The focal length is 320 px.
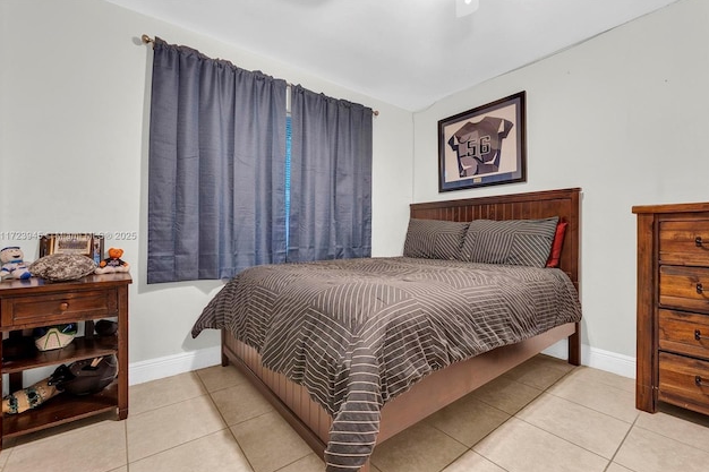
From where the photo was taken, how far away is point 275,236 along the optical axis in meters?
2.48

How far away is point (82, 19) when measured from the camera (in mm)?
1831

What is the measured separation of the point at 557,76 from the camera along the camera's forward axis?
246 cm

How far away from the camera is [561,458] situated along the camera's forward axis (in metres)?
1.30

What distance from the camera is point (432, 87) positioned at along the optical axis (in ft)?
10.0

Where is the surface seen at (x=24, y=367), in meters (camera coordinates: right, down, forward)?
(-1.42, 0.57, 1.35)

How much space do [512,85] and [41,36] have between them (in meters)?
3.25

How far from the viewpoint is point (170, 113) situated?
2037mm

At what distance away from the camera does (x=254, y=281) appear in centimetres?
175

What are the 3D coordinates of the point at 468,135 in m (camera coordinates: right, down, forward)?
(1.10, -0.97, 3.04)

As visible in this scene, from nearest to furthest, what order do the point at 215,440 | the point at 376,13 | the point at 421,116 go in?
the point at 215,440
the point at 376,13
the point at 421,116

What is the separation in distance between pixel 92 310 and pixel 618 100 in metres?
3.38

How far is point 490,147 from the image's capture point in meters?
2.86

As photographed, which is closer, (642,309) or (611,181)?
(642,309)

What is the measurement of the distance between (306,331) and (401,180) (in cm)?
261

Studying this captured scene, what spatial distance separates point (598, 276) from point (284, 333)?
7.31 feet

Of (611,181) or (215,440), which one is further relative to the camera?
(611,181)

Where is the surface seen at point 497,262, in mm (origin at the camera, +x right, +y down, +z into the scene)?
(1069, 195, 2355)

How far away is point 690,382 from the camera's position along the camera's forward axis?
151 cm

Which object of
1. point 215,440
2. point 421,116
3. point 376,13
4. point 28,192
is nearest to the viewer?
point 215,440

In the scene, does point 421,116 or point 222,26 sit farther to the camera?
point 421,116

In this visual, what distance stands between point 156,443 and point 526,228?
255 cm

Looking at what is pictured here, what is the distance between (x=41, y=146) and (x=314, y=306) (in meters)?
1.81
